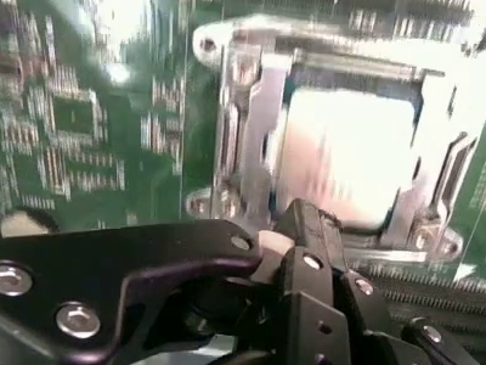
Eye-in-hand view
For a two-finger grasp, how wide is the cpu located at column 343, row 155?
around 48 mm
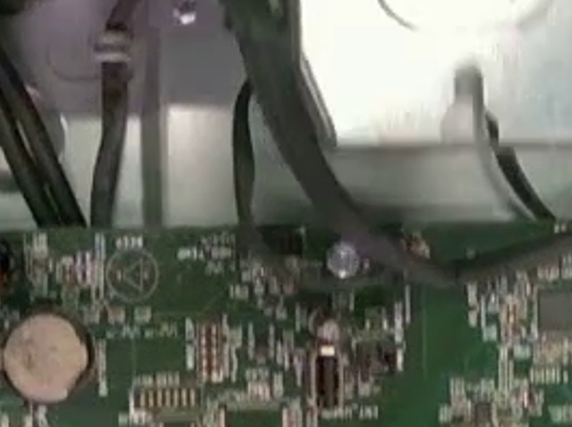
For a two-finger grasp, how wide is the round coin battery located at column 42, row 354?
around 22 mm
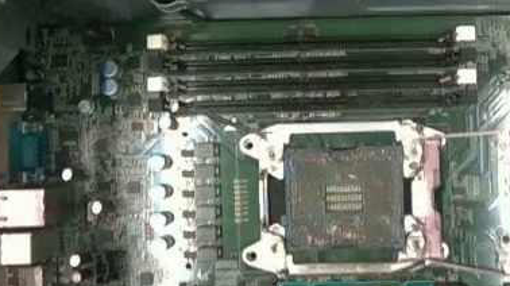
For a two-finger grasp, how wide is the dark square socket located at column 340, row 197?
around 58 mm
